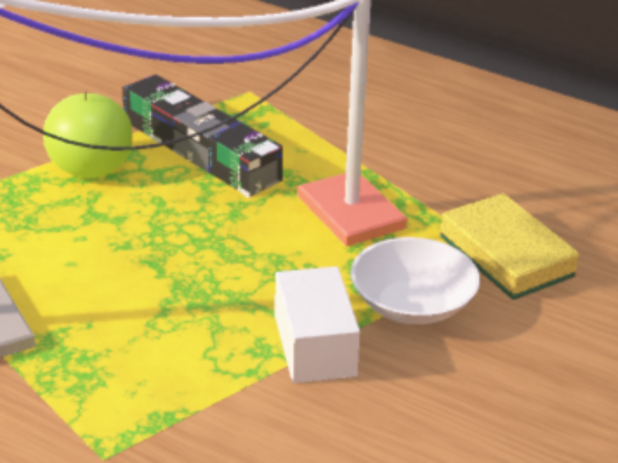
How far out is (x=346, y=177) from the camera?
1.231 meters

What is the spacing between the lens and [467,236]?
118.4cm

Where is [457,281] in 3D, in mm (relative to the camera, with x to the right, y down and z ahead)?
(130, 44, 1147)

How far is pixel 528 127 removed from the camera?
1.402 meters

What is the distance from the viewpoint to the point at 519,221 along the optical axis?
120.4 centimetres

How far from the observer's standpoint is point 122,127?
1.265 meters

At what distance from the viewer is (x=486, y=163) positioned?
1.338 meters

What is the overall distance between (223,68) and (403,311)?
1.670ft

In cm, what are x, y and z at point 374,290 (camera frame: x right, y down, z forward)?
(5.7, 5.1, 114.5)

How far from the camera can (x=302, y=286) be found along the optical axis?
3.549 feet

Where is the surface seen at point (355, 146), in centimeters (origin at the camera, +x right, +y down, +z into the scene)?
(4.2, -7.8, 120.5)

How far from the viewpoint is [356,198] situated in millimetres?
1240

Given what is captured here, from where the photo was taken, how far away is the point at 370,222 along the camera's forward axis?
1.218 metres

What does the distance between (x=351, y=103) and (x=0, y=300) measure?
13.68 inches
